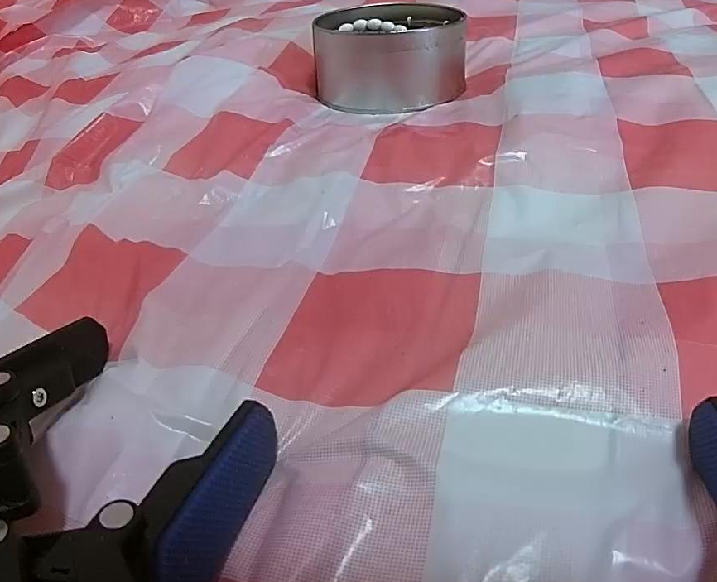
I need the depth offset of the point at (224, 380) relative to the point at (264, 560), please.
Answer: around 42 mm
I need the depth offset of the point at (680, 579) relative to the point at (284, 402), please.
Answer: around -55 mm
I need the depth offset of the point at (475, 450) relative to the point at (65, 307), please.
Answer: around -65 mm
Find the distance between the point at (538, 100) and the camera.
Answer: around 235 mm
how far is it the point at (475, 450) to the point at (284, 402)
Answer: around 51 mm
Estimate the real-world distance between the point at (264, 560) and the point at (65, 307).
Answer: around 128 mm
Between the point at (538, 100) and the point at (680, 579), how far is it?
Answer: around 226 mm
